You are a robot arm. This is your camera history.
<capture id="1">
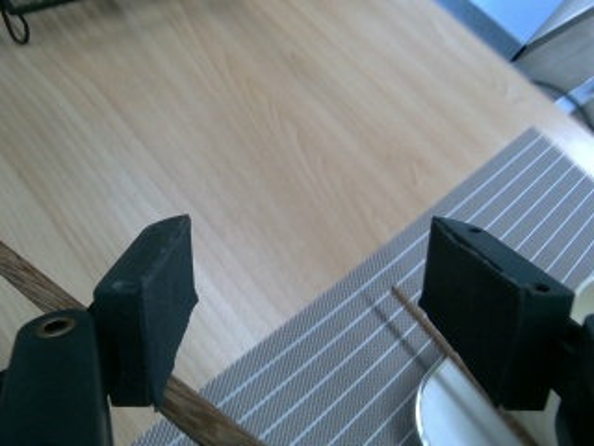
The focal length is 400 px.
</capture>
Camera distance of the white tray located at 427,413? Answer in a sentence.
Seen from the camera, the white tray located at 427,413 lies at a depth of 23.2 cm.
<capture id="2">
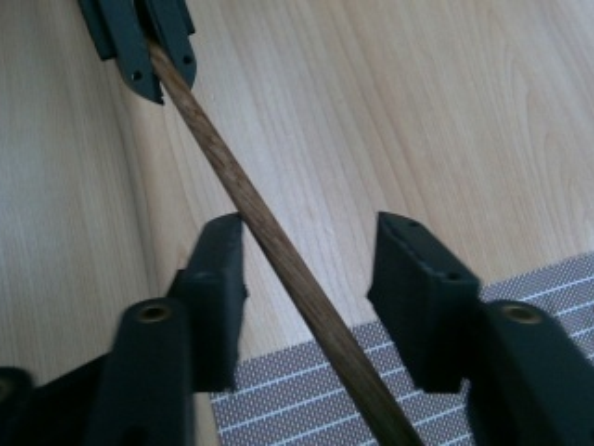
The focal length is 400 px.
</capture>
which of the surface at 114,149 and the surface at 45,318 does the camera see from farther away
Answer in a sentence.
Comparing the surface at 45,318 and the surface at 114,149, the more distant object is the surface at 114,149.
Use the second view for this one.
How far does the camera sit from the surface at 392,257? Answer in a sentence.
The depth of the surface at 392,257 is 9.1 cm.
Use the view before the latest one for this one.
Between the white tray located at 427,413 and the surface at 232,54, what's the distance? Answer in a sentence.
The vector from the white tray located at 427,413 to the surface at 232,54 has a length of 29.5 cm.
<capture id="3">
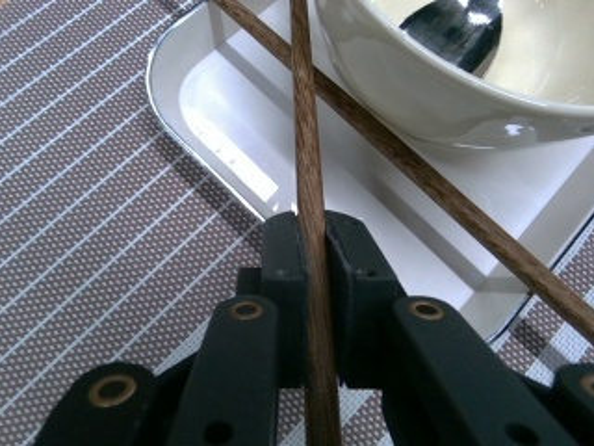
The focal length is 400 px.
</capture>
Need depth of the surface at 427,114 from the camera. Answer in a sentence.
The camera depth at the surface at 427,114 is 11.2 cm.
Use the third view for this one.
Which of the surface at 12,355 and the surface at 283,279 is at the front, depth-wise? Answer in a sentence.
Comparing the surface at 12,355 and the surface at 283,279, the smaller distance from the camera belongs to the surface at 283,279.
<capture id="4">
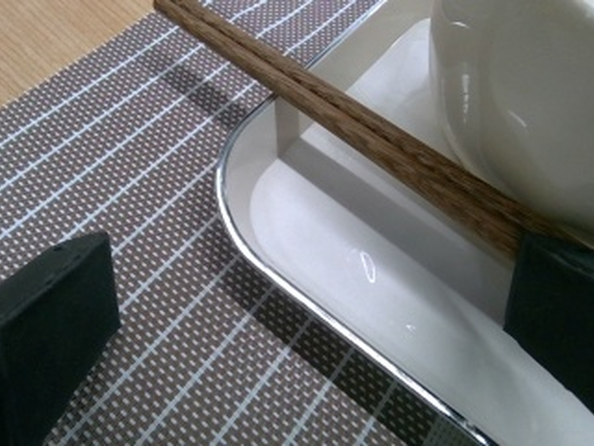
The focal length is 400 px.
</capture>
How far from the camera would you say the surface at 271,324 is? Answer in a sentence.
The camera's distance to the surface at 271,324 comes out to 10.3 cm.
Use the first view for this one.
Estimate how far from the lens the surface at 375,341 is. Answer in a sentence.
Looking through the camera, the surface at 375,341 is about 24.7 cm away.
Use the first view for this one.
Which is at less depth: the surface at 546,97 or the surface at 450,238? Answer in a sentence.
Out of the surface at 546,97 and the surface at 450,238, closest to the camera is the surface at 450,238.
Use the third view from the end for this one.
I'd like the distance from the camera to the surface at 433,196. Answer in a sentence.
Seen from the camera, the surface at 433,196 lies at a depth of 22.8 cm.
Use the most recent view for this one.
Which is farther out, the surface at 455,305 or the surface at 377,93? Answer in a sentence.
Of the pair the surface at 455,305 and the surface at 377,93, the one farther out is the surface at 377,93.
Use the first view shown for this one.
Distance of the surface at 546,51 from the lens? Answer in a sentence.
The surface at 546,51 lies at roughly 174.1 cm from the camera.
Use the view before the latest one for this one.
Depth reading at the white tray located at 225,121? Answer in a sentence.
The distance from the camera to the white tray located at 225,121 is 15.4 cm.
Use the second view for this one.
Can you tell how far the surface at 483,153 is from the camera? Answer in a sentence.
Relative to the camera, the surface at 483,153 sits at a depth of 24.4 cm.
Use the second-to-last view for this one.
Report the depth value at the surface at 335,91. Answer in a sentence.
Along the camera's viewing axis, the surface at 335,91 is 12.1 cm out.
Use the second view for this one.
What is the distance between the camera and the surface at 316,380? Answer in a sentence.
The distance from the camera to the surface at 316,380 is 18.7 cm.
